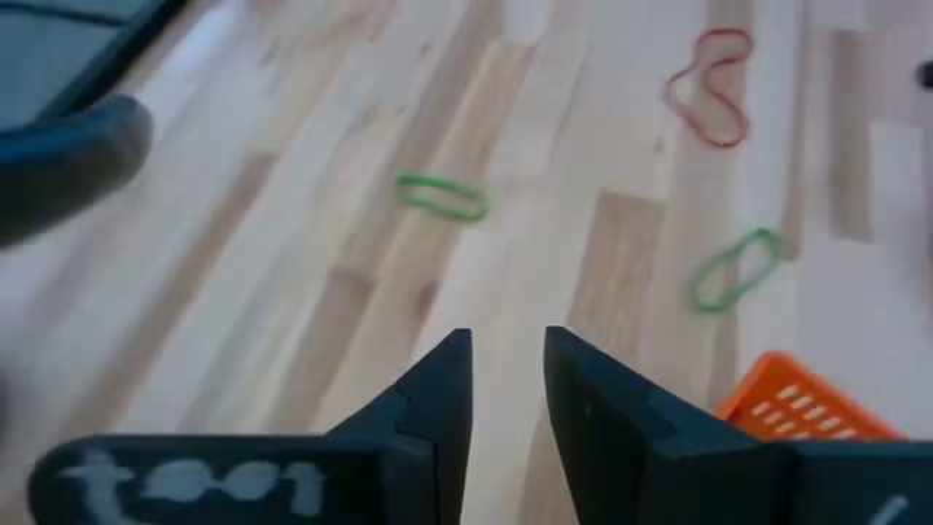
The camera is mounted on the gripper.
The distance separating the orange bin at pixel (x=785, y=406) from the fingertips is 20.3 cm.
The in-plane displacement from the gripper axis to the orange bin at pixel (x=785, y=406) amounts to 14.9 cm right and 9.2 cm down.
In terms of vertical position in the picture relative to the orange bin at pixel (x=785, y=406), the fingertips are further up.
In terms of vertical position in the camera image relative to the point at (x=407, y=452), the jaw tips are further up.
